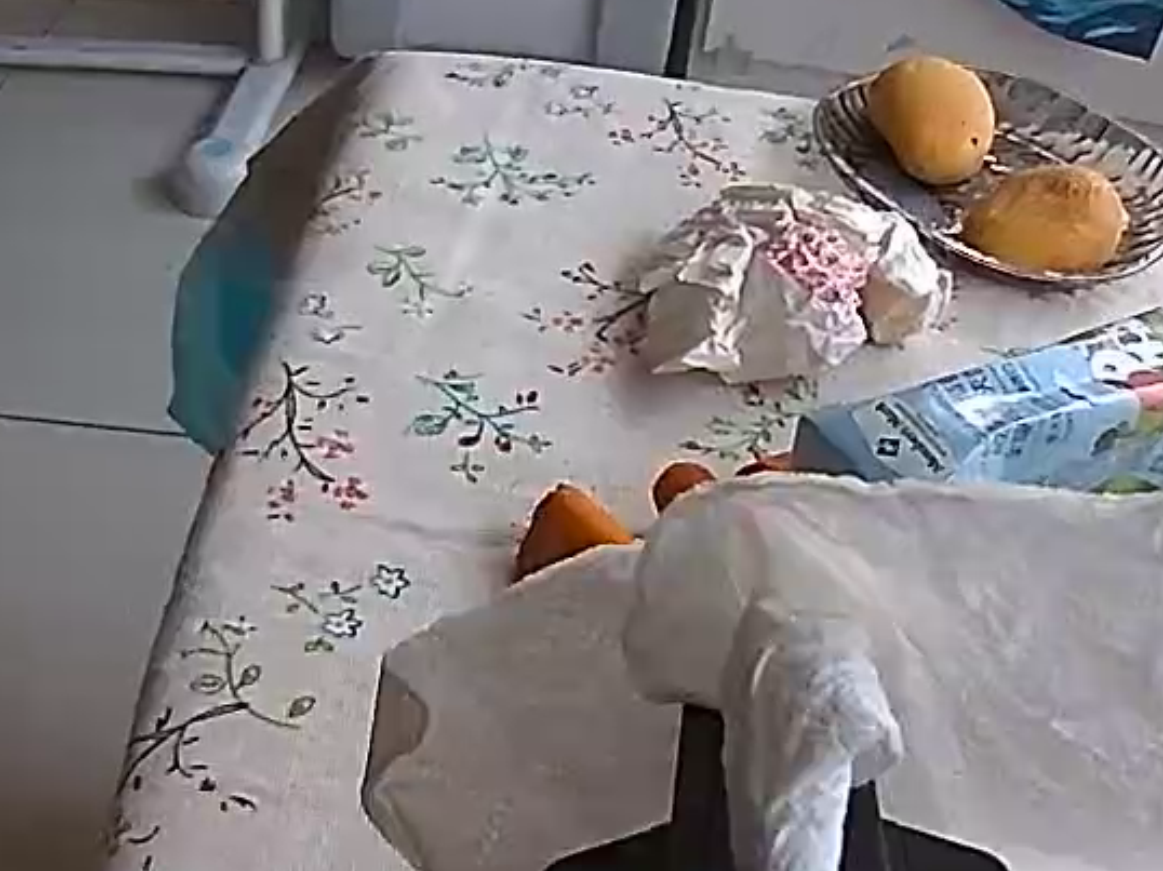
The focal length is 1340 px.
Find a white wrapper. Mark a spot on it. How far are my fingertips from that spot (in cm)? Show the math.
Where the fingertips would meet: at (746, 751), depth ~ 13.1 cm
White wrapper: at (772, 279), depth ~ 39.5 cm
Ahead = object depth - fingertip depth = 39.5 - 13.1 = 26.4 cm
Right of the fingertips ~ 0.7 cm
Down from the fingertips ~ -7.1 cm
Straight-line distance = sqrt(ahead**2 + right**2 + down**2) = sqrt(26.4**2 + 0.7**2 + (-7.1)**2) = 27.3 cm
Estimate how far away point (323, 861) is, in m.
0.246
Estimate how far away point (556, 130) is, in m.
0.487
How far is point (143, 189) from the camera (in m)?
1.173
